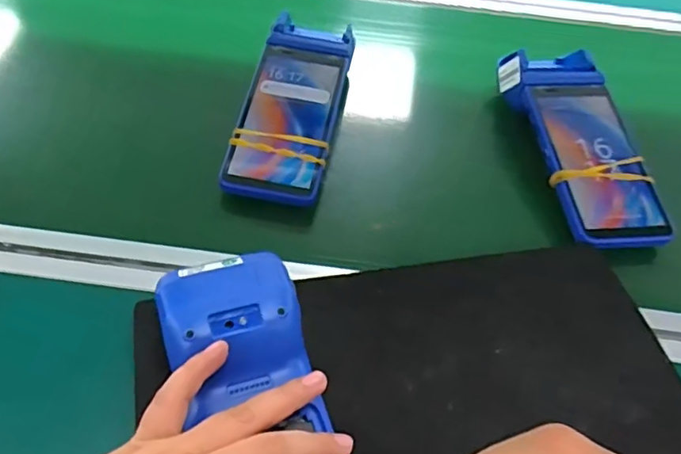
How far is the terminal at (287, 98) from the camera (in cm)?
52.3
